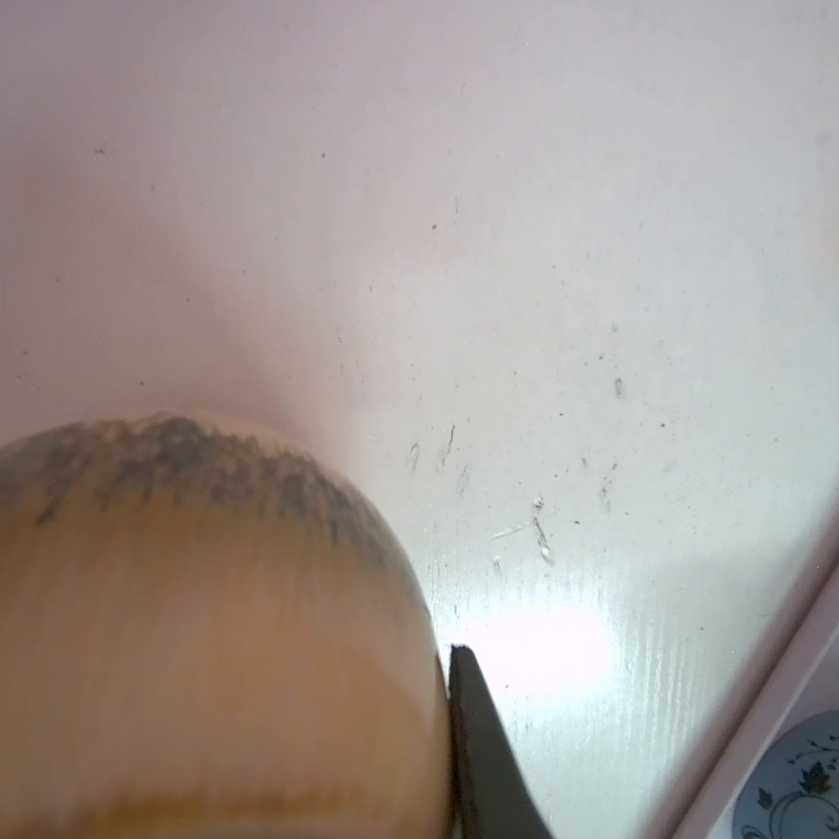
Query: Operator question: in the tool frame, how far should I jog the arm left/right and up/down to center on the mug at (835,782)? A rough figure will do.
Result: Go 152 mm to the right and 104 mm down.
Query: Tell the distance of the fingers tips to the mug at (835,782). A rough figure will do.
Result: The gap is 187 mm.
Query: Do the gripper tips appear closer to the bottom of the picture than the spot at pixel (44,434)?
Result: Yes.
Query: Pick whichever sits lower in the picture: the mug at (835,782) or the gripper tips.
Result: The mug at (835,782) is lower in the picture.
